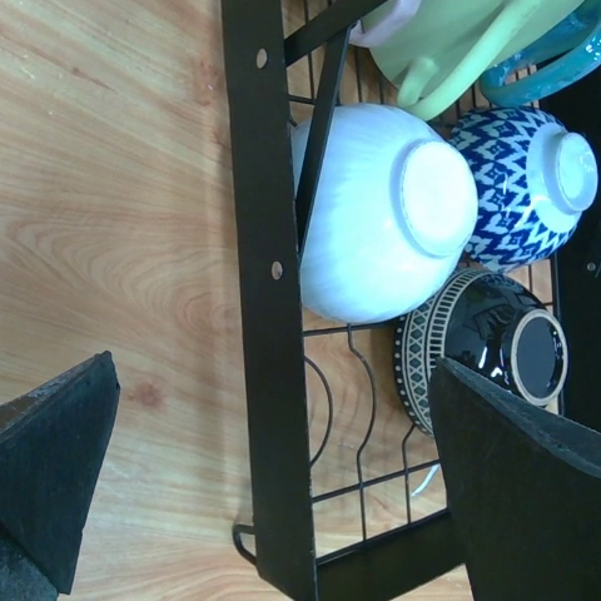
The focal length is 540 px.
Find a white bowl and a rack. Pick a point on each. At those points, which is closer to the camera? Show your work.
White bowl: pixel (395, 212), depth ≈ 24.0 cm
Rack: pixel (351, 535), depth ≈ 33.3 cm
Comparison: 24.0 < 33.3
Answer: white bowl
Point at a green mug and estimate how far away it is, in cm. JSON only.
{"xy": [435, 46], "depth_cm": 28.7}
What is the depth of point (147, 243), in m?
0.269
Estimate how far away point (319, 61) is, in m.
0.329
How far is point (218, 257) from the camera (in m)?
0.290
